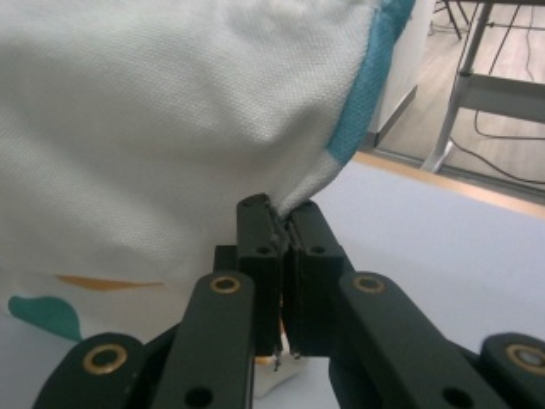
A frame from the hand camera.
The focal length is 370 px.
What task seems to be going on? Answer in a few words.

Gripping or handling a fabric item

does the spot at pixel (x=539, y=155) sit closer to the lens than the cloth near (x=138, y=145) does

no

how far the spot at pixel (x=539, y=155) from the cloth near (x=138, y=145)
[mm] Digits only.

2153

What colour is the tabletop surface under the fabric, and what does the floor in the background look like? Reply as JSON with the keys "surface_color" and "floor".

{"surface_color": "white", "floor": "wood-look"}

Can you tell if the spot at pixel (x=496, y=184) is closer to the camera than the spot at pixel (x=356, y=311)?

no

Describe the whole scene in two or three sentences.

A dark gripper with brass-coloured rings at its joints is closed at the edge of a large white fabric item with blue trim and some coloured patches. The fabric is over a plain white surface. In the background there is a wood-look floor with cables and grey metal furniture legs.

